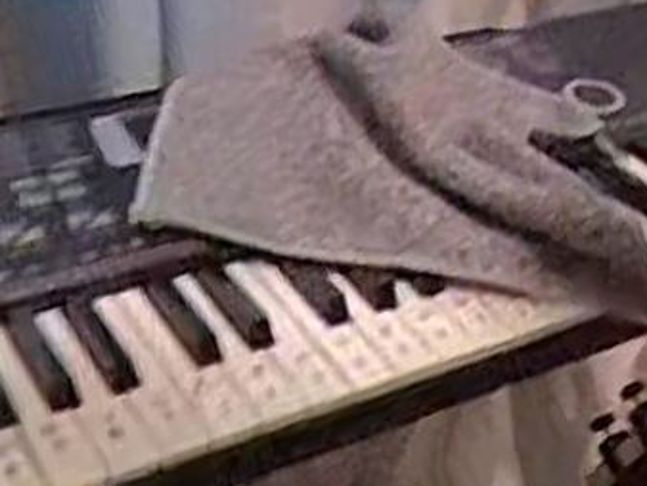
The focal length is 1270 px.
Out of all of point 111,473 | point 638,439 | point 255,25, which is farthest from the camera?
point 638,439

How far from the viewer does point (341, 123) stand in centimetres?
57.0

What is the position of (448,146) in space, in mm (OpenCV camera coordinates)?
(54, -42, 548)

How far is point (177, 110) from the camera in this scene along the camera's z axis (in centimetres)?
58.4

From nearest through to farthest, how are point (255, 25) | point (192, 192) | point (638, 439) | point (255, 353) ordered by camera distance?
point (255, 353) < point (192, 192) < point (255, 25) < point (638, 439)

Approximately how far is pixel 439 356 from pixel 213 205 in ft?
0.378

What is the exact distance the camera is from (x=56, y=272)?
502 millimetres

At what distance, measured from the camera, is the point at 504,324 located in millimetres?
514

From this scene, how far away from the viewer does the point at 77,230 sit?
51.8cm

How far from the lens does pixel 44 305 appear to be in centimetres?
49.4

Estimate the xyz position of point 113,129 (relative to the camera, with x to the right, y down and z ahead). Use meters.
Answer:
(-0.095, -0.052, 0.584)

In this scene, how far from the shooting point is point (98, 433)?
0.441m

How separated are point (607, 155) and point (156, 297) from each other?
239 mm

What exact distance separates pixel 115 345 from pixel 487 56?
282 mm

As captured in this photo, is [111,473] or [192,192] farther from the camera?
[192,192]

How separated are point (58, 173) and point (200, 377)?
0.129 m

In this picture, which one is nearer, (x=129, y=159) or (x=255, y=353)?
(x=255, y=353)

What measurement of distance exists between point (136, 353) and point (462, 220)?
145mm

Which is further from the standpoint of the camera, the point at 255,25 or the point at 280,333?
the point at 255,25

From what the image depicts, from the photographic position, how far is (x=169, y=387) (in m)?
0.463

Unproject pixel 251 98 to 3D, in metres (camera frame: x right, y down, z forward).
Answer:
(-0.033, -0.067, 0.592)

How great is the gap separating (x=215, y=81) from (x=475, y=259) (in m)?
0.164

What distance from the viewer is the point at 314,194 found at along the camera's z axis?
0.540 metres
